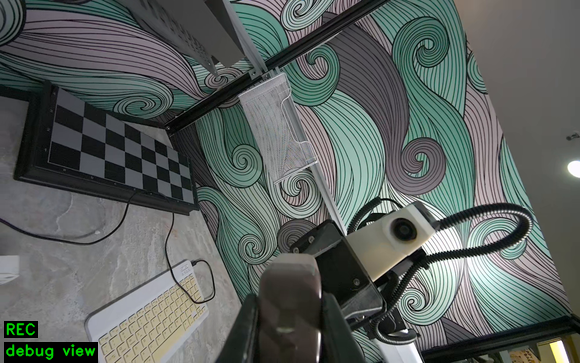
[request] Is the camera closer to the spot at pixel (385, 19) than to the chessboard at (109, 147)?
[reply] no
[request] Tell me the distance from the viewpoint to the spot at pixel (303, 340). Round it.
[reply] 8 cm
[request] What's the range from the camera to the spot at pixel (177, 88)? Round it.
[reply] 59 cm
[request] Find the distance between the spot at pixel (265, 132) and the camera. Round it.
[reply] 60 cm
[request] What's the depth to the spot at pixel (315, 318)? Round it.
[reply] 8 cm
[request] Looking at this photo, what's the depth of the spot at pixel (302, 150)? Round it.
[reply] 61 cm
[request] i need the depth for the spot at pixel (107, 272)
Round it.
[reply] 38 cm
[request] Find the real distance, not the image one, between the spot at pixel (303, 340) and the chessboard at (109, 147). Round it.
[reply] 54 cm
